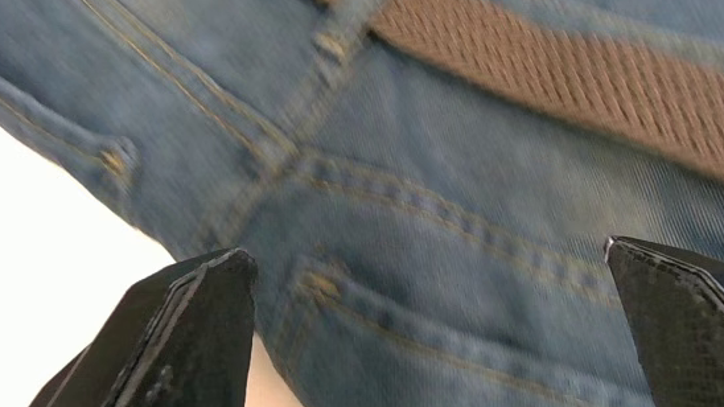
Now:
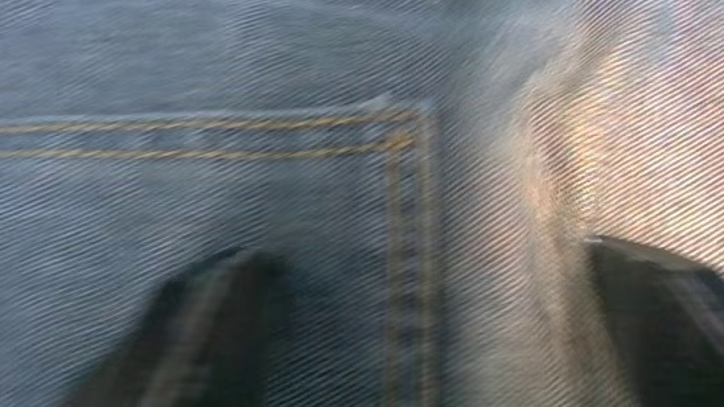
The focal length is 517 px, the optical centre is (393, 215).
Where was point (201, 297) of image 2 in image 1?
on the gripper
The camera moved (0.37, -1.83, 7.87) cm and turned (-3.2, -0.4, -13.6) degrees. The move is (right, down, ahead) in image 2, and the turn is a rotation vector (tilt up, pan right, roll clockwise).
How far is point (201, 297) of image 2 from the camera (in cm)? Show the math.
Match in image 1: it moves with the camera, so can't triangulate
Depth ≈ 7.0 cm
